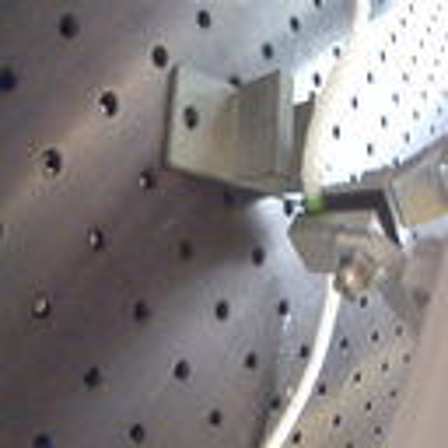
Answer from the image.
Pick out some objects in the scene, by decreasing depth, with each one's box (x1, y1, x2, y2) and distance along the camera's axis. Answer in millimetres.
gray metal bracket: [168, 66, 312, 192]; 132 mm
white cable: [301, 0, 371, 210]; 121 mm

